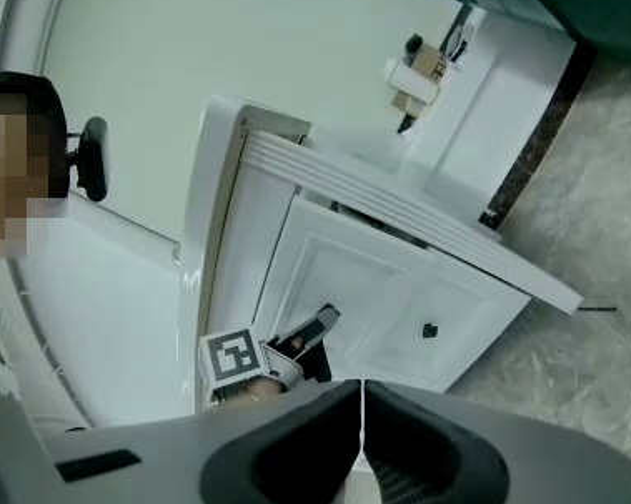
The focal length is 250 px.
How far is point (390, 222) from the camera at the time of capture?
1.176 ft

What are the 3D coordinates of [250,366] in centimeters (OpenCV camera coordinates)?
(-7.6, 12.8, 27.4)

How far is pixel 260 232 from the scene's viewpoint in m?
0.402

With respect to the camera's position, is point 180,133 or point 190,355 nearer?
point 190,355

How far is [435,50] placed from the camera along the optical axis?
26.65 inches

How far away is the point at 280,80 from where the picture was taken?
862mm

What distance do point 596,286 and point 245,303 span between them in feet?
2.394

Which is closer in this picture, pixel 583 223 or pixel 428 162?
pixel 583 223

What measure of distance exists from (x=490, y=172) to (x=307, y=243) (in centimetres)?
67.1

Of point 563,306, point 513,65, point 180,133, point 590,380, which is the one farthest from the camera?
point 180,133

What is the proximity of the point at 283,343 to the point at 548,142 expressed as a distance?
954 millimetres

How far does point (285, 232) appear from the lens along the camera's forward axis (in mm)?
393

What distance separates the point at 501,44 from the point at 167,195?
4.649ft

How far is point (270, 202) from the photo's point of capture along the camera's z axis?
378 millimetres

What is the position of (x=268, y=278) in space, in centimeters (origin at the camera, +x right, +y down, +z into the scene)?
(-8.0, 4.5, 43.5)

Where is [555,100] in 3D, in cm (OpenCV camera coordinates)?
(73.1, -50.3, 50.6)

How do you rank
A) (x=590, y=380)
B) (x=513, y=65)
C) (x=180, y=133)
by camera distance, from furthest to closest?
(x=180, y=133) → (x=513, y=65) → (x=590, y=380)

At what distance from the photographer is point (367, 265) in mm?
394

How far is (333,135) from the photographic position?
0.888 meters

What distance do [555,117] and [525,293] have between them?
0.655m

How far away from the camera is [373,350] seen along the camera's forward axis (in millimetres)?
474

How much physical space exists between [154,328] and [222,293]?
43.56 inches

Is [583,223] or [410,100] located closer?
[583,223]
